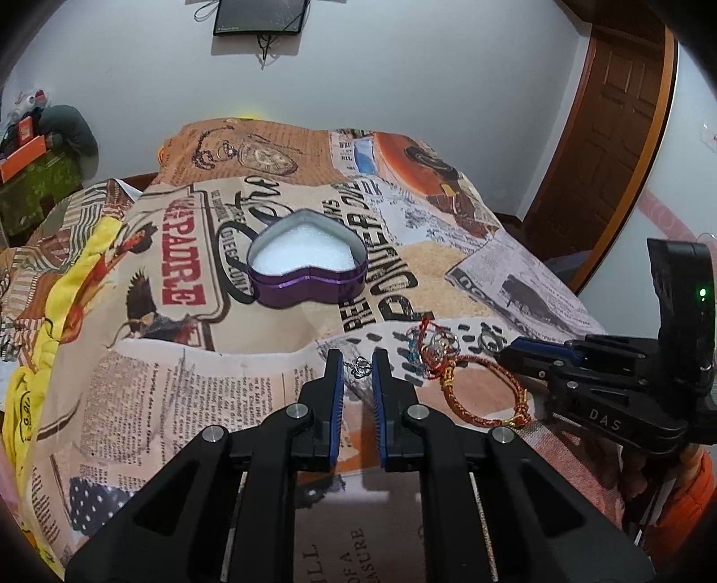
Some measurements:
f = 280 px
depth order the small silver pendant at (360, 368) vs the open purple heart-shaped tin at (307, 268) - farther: the open purple heart-shaped tin
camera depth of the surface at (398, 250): 11.2 inches
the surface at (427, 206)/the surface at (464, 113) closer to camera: the surface at (427, 206)
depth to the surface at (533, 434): 4.7 inches
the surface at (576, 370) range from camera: 4.7 inches
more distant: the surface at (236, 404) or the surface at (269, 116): the surface at (269, 116)
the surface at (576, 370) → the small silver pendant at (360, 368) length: 5.2 inches
